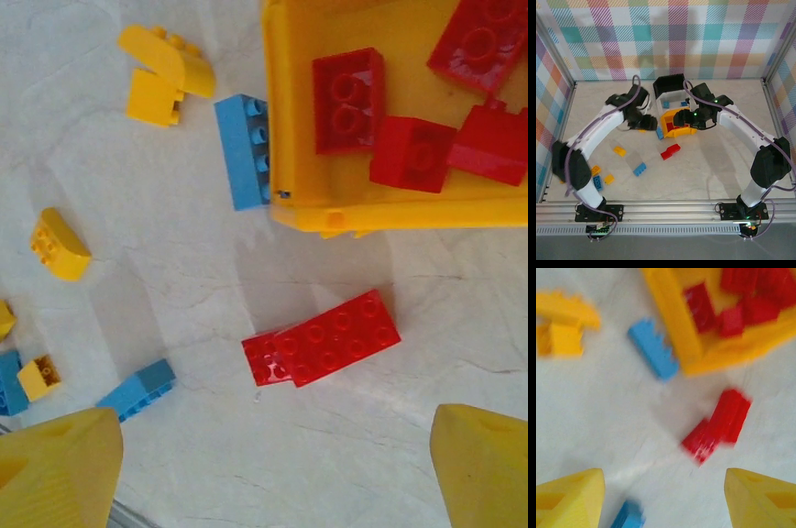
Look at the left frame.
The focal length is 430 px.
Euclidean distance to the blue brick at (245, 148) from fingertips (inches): 7.1
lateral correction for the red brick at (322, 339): right
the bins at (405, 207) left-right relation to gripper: right
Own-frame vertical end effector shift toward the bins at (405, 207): up
